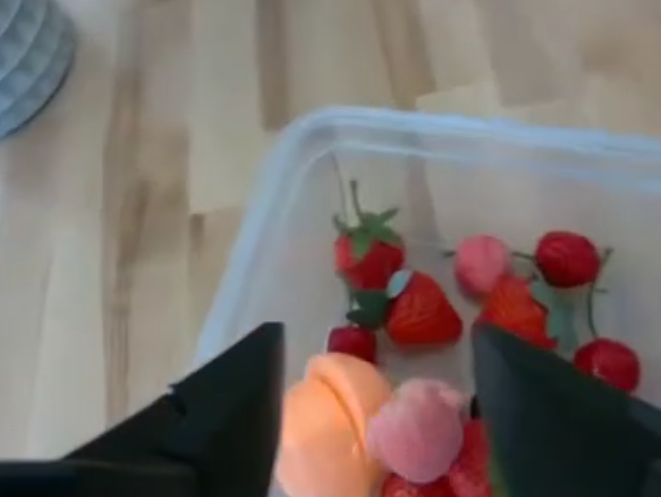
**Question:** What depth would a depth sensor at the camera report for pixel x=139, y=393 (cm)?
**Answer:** 28.9

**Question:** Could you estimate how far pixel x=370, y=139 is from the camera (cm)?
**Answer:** 30.8

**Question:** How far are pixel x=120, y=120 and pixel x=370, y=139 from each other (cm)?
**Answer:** 17.5

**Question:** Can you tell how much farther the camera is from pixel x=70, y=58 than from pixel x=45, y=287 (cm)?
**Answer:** 7.4

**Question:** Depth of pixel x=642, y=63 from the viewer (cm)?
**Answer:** 29.3

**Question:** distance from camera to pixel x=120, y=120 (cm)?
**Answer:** 37.2

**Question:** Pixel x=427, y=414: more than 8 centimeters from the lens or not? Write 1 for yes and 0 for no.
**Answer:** 1

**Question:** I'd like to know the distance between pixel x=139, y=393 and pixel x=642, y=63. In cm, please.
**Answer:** 31.3

